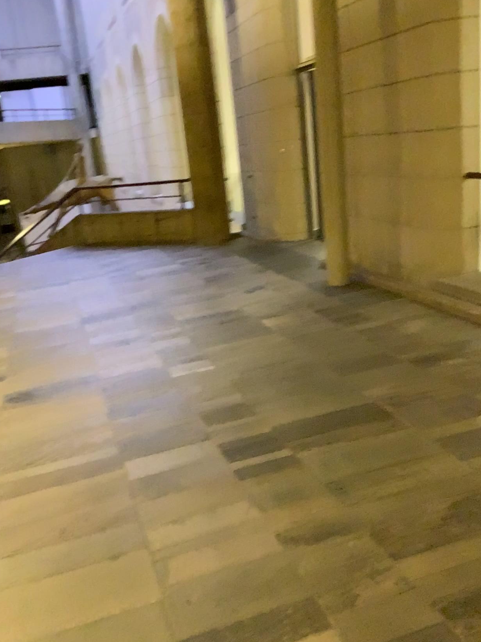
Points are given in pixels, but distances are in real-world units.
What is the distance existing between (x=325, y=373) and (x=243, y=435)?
0.85 metres

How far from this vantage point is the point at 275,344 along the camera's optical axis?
437cm

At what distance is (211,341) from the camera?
4.59 meters

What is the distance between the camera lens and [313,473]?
8.90ft

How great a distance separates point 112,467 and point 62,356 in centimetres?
188

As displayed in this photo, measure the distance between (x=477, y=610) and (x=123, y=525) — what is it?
1325 mm

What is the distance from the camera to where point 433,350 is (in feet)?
12.9

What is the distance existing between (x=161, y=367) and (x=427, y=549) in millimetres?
2433

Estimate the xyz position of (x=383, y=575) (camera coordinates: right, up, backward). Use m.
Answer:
(0.47, -0.83, -2.03)

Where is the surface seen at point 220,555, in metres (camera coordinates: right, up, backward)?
(-0.07, -0.84, -2.23)

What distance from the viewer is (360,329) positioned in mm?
4455

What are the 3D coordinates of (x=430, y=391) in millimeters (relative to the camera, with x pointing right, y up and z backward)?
(1027, -381, -3370)

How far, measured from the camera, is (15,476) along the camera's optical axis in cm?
297

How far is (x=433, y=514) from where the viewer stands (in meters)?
2.32

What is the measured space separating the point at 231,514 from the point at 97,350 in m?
2.51

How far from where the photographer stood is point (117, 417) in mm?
3513

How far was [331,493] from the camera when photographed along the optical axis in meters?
2.54
